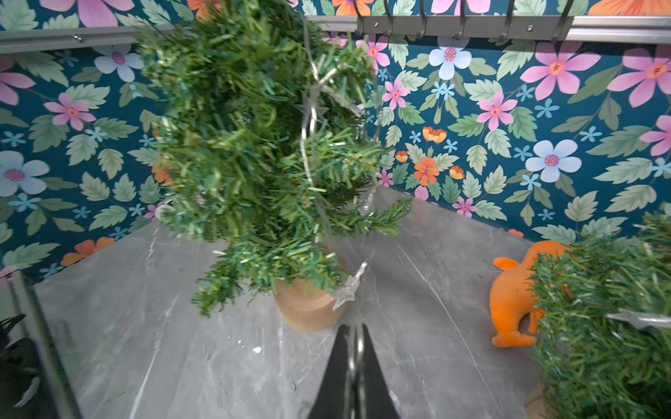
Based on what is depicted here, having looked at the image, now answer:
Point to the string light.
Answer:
(347, 288)

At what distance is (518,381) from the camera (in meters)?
0.348

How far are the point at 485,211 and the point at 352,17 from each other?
55.7 cm

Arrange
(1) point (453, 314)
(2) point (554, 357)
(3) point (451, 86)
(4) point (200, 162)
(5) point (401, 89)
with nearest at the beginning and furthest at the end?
(4) point (200, 162) < (2) point (554, 357) < (1) point (453, 314) < (3) point (451, 86) < (5) point (401, 89)

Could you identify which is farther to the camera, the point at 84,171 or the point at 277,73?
the point at 84,171

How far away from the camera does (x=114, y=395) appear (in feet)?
1.151

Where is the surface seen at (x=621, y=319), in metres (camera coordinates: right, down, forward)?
(0.222, 0.088, 0.189)

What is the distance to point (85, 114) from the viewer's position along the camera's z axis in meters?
0.523

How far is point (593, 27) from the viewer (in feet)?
1.099

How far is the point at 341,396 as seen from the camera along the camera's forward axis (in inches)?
2.53

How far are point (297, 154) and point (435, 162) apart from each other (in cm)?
53.4

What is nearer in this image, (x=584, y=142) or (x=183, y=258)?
(x=584, y=142)

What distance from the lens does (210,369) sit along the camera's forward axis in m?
0.373

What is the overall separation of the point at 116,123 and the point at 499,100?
0.878 meters

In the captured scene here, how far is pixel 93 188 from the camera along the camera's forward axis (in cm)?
57.3

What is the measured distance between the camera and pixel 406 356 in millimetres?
379

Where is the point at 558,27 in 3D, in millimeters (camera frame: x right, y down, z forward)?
(319, -248, 351)

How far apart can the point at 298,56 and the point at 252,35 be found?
0.100 ft
